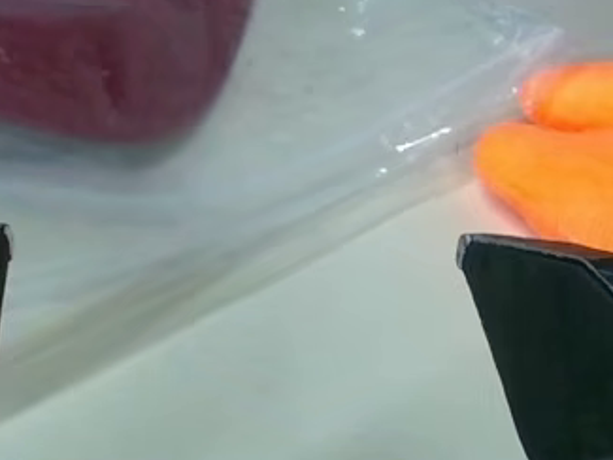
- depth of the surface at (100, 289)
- Around 211 millimetres.
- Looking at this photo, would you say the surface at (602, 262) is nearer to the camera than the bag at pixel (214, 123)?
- Yes.
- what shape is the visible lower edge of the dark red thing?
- It's a smooth, rounded curve.
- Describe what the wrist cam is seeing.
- A clear plastic bag or sheet lies across a pale, plain surface, with a dark red object at the upper left. A bright orange object with rounded, finger-like ends is at the right edge. Black gripper parts show at the lower right and just barely at the left edge.
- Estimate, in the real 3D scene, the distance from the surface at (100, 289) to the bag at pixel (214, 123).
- Around 75 millimetres.
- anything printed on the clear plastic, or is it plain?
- No printing is visible on it, just creases and a few shiny highlights.
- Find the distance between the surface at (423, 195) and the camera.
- Around 248 millimetres.
